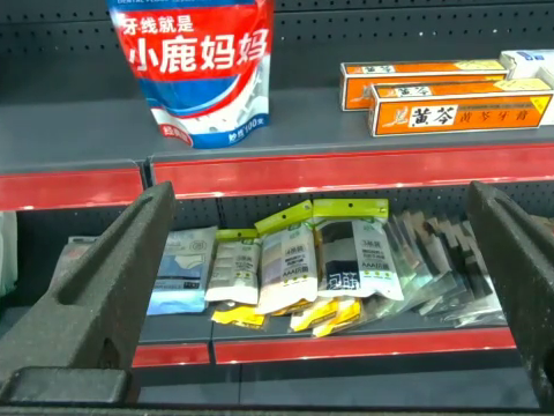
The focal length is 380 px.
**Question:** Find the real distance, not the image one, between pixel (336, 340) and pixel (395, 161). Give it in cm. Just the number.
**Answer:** 44

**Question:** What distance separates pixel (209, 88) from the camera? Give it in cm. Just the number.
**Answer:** 36

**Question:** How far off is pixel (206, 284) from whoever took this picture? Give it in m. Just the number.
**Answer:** 0.75

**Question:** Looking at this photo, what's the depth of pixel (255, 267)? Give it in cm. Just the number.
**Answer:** 79

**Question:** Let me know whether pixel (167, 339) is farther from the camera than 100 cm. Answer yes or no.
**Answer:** no

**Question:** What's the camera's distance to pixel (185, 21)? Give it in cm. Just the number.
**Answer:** 34

